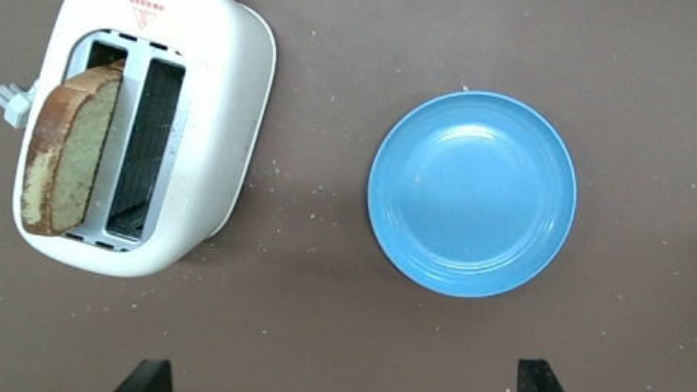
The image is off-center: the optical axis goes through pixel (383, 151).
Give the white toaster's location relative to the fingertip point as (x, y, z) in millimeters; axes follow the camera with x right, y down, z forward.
(-118, -131, 234)
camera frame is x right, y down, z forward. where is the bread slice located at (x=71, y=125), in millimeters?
(-184, -15, 342)
